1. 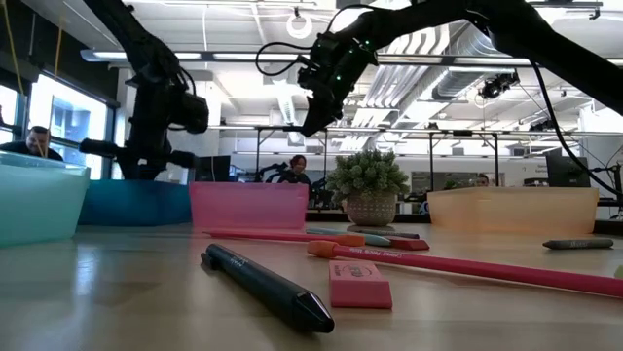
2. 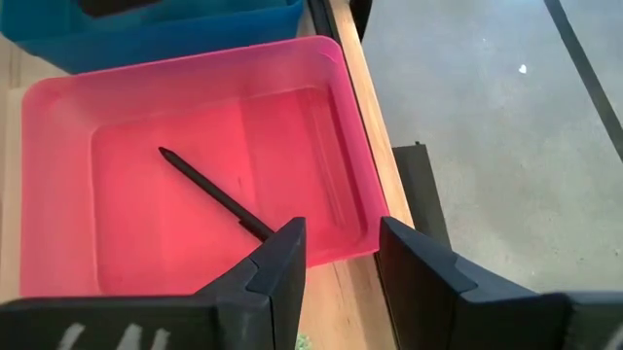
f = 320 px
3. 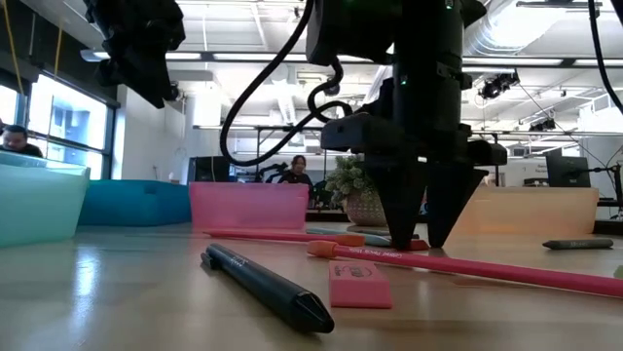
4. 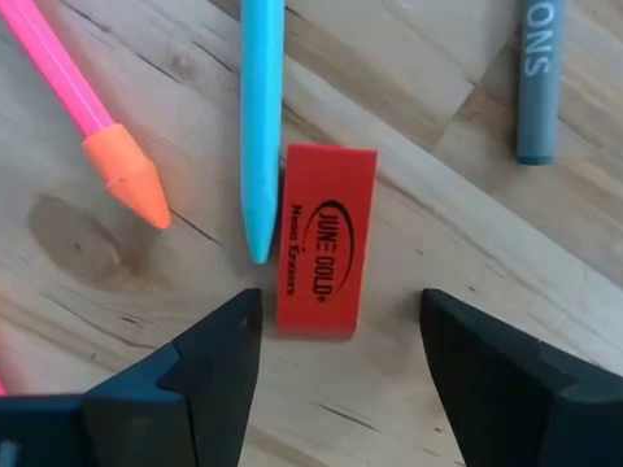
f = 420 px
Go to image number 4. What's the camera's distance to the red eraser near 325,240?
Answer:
Approximately 3.9in
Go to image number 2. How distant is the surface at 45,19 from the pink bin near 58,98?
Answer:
Approximately 3.9in
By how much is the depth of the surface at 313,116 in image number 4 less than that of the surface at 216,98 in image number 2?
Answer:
8.8in
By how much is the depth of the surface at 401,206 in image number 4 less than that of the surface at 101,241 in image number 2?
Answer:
7.1in
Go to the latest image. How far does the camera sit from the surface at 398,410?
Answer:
Approximately 4.7in
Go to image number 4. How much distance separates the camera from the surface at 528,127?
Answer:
Approximately 3.7in
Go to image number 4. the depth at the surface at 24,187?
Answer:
Approximately 3.9in
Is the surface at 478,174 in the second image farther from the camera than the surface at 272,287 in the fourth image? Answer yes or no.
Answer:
Yes
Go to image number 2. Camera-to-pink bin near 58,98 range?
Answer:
Approximately 10.2in
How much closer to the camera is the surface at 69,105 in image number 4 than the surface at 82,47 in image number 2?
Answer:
7.6in
